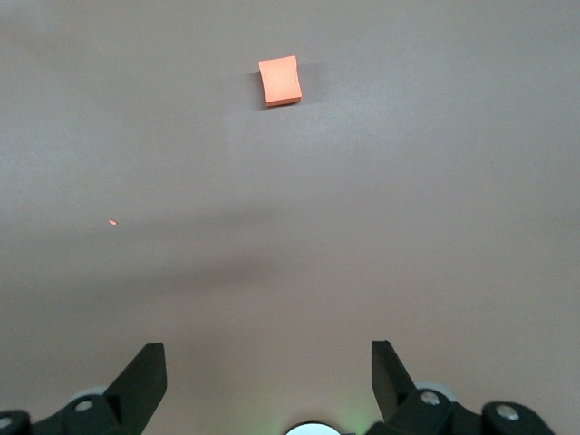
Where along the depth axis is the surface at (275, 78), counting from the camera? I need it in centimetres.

The depth is 55.9 centimetres.

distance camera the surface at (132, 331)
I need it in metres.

I'd estimate 0.691 metres.

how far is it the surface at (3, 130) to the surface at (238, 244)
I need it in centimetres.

46.4 centimetres or so.

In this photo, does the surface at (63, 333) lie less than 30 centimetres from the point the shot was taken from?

no

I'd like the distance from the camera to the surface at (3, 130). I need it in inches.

About 24.4 inches from the camera.

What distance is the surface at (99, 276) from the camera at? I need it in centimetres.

It's 67.0 centimetres away.

